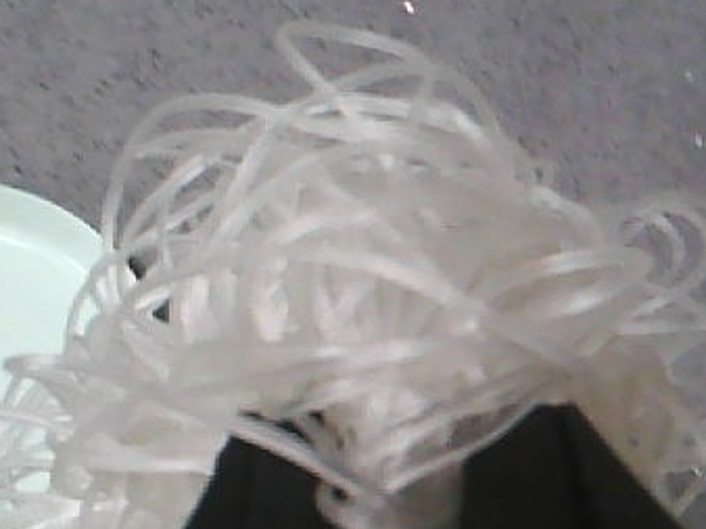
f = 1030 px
1. For this image, determine the depth of the surface at <308, 383>.
approximately 10.5 centimeters
2. Can you tell how far the surface at <203, 446> is from the camera?
approximately 11.4 centimeters
3. Estimate depth: the surface at <203, 404>.
approximately 11.0 centimeters
4. When you look at this picture and think about how far things are from the camera, which would you say is nearer, the surface at <293, 481> or the surface at <615, 444>?
the surface at <293, 481>
